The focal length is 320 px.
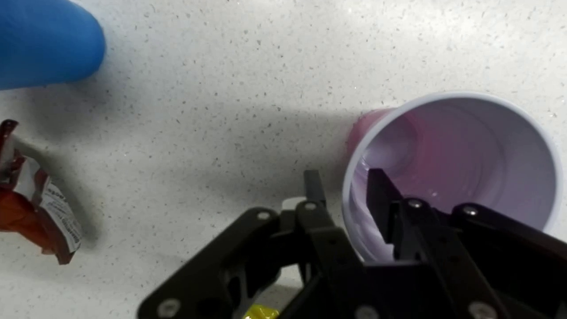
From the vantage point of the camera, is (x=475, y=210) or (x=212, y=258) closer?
(x=212, y=258)

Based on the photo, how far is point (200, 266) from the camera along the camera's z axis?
0.309ft

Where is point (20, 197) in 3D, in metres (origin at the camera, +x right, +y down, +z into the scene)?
(-0.165, 0.024, 0.203)

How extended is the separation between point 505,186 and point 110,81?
0.279 metres

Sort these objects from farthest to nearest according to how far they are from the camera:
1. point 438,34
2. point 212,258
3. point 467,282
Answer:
point 438,34
point 212,258
point 467,282

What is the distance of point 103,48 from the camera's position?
9.87 inches

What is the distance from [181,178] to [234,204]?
5.0 centimetres

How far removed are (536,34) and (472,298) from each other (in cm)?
25.3

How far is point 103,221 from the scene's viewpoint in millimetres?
283

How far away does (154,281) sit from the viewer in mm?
293

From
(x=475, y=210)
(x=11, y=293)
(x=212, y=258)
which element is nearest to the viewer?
(x=212, y=258)

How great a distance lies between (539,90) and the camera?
0.810ft

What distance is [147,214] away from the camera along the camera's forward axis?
0.280 m

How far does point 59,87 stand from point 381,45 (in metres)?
0.256

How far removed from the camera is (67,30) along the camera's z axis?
201 mm

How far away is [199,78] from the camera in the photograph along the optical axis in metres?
0.255

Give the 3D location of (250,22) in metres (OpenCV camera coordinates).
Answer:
(-0.026, -0.104, 0.245)

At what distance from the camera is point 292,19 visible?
0.244 m

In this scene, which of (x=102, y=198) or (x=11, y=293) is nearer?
(x=102, y=198)

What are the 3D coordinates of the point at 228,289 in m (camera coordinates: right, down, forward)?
(-0.017, 0.037, 0.094)

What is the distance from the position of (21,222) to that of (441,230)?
0.241 meters

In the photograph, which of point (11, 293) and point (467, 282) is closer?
point (467, 282)

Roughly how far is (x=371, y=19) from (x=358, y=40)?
17 mm
